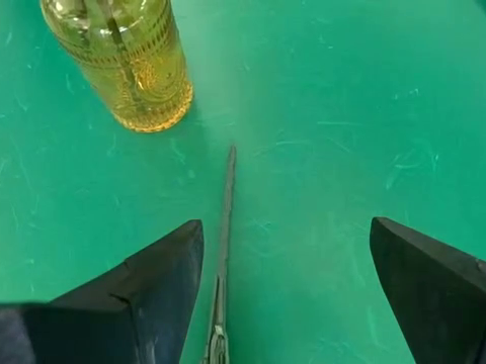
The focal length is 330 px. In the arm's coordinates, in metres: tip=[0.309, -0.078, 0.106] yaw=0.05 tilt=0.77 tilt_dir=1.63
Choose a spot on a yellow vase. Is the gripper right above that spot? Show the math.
Yellow vase: pixel (126, 63)
Going straight down, the gripper lands at: (268, 276)
Offset right in the picture ≈ -0.075 m
Offset up in the picture ≈ 0.097 m
Picture right, in the arm's axes = (cos(yaw), sin(yaw)) = (cos(0.05), sin(0.05)) = (0.999, 0.050)
Picture up, in the arm's axes = (-sin(yaw), cos(yaw)) = (-0.050, 0.999)
Move = offset right × picture right + offset up × picture up = -0.075 × (0.999, 0.050) + 0.097 × (-0.050, 0.999) = (-0.080, 0.093) m
Target = tip + move = (0.309, -0.078) + (-0.080, 0.093) = (0.229, 0.015) m
Distance to move = √((-0.080)² + 0.093²) = 0.123 m
Lined up (within 0.02 m)? 0.123 ≥ 0.02, so no
